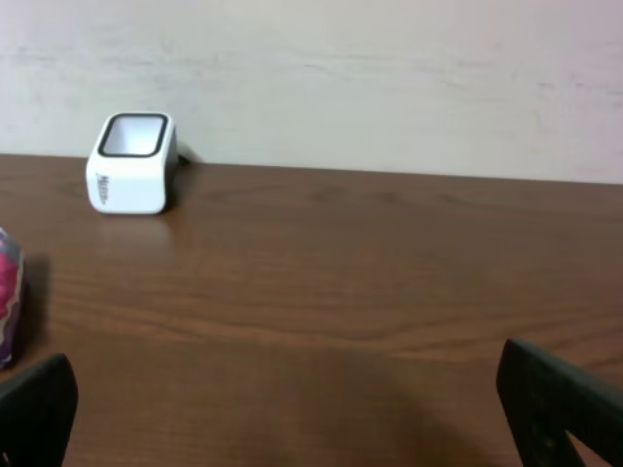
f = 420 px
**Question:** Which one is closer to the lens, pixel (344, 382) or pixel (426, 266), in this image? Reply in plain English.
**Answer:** It's pixel (344, 382).

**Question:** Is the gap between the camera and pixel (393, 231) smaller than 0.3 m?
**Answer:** No.

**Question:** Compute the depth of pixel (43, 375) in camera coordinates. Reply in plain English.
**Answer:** 0.079 m, roughly.

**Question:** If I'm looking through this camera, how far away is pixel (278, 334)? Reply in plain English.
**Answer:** About 0.333 m.

